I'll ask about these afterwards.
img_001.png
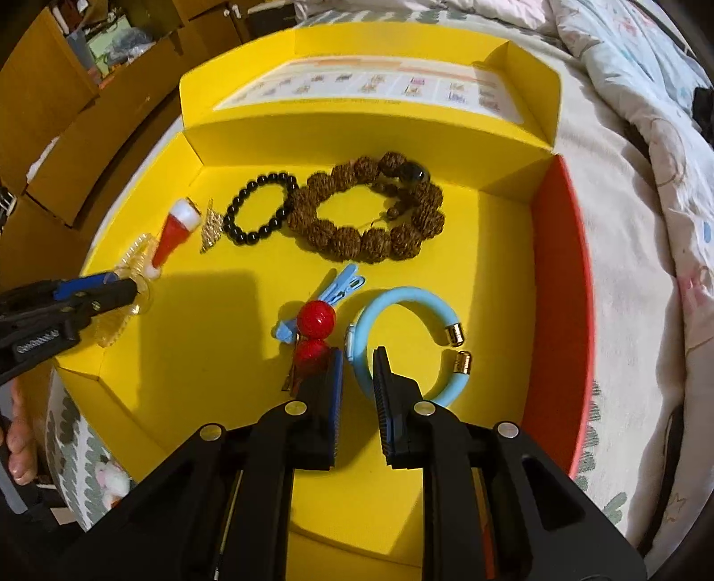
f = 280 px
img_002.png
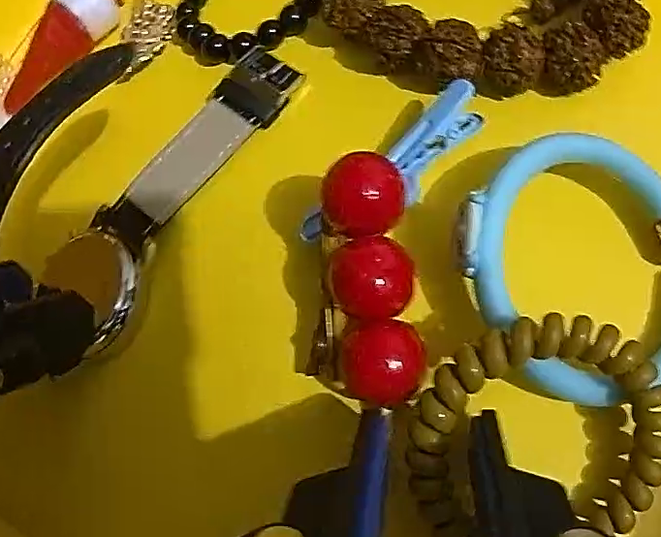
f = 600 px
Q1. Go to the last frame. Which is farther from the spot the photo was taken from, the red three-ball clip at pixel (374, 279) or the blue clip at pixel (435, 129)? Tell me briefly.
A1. The blue clip, I'd say.

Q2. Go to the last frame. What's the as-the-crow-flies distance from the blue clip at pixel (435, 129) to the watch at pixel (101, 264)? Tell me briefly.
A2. Approximately 96 mm.

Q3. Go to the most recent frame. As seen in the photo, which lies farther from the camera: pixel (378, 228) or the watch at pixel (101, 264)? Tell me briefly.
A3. My answer is the watch at pixel (101, 264).

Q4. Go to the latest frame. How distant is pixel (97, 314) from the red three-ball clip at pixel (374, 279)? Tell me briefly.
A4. I'd say 78 mm.

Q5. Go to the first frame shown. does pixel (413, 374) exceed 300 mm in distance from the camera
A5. No.

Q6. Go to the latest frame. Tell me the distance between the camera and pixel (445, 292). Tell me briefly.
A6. 144 mm or so.

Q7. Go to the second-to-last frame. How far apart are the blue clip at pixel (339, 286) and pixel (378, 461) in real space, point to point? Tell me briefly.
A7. That's roughly 94 mm.

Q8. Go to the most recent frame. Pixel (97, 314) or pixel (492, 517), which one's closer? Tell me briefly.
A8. That's pixel (492, 517).

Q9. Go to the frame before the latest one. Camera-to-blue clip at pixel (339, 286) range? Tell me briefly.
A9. Its depth is about 148 mm.

